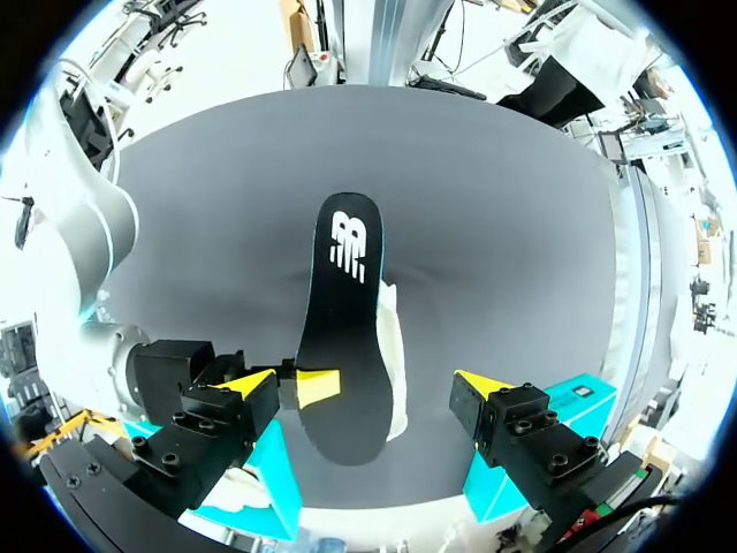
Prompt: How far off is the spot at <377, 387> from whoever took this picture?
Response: It's roughly 18.2cm from the lens.

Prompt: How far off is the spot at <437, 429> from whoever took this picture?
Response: It's roughly 41.7cm from the lens.

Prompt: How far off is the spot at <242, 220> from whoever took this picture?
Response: It's roughly 37.6cm from the lens.

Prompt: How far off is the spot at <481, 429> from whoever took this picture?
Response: It's roughly 6.7cm from the lens.

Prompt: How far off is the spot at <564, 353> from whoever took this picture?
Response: It's roughly 42.7cm from the lens.

